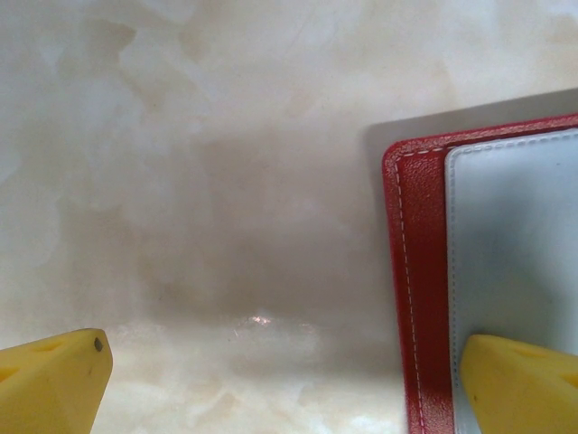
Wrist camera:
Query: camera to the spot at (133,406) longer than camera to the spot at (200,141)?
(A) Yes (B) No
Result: A
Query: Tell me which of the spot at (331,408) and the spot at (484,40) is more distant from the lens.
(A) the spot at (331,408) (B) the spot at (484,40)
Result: A
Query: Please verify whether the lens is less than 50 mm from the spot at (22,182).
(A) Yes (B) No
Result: B
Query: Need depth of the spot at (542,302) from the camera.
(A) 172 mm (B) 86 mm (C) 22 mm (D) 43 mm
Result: B
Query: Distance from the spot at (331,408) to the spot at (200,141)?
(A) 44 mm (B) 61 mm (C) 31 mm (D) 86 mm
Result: D
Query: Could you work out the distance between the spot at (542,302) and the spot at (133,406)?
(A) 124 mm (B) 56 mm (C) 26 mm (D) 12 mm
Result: A
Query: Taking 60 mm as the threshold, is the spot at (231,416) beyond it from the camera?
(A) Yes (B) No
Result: A
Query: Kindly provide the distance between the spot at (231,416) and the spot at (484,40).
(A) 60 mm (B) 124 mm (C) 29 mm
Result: B
